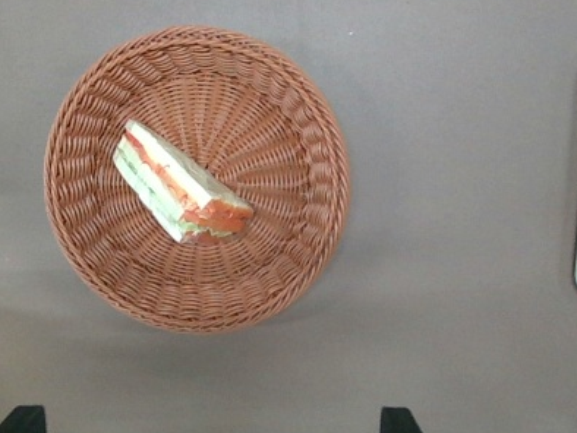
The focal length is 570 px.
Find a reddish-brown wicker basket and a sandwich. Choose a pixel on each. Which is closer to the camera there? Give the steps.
Reddish-brown wicker basket: at (286, 123), depth ≈ 57.0 cm
Sandwich: at (179, 183), depth ≈ 48.9 cm
Comparison: 48.9 < 57.0
Answer: sandwich
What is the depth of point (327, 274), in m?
0.614
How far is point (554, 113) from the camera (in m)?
0.574
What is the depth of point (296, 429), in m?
0.653
